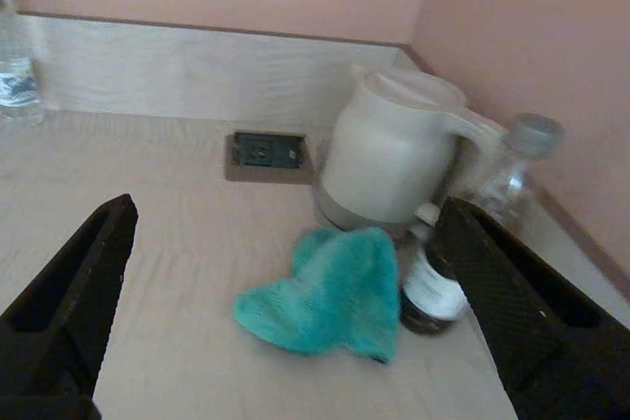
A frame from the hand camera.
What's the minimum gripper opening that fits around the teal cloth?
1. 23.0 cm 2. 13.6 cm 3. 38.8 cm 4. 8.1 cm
2
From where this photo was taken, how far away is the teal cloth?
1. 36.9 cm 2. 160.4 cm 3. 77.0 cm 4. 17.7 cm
1
